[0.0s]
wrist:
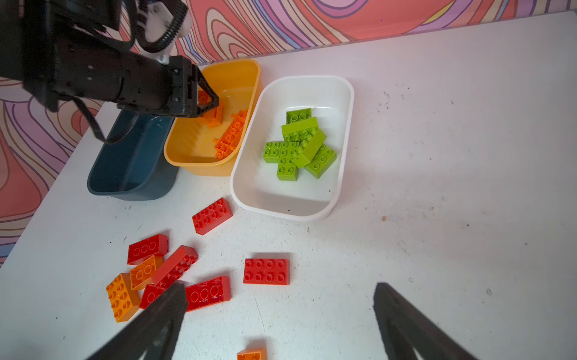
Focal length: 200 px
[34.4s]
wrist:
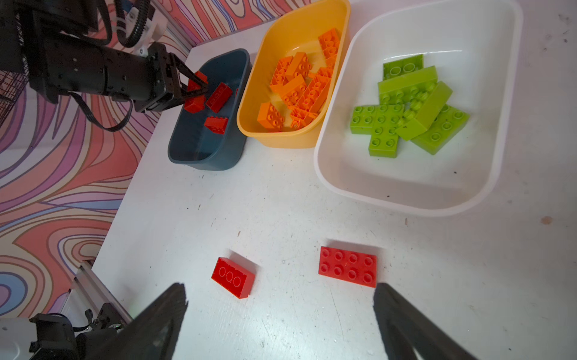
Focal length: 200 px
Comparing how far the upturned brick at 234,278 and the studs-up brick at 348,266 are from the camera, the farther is the upturned brick.
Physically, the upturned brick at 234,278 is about 6.7 centimetres in length.
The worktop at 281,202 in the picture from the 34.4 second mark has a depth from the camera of 32.6 centimetres.
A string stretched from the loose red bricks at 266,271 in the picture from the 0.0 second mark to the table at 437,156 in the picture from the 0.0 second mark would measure 30.5 centimetres.
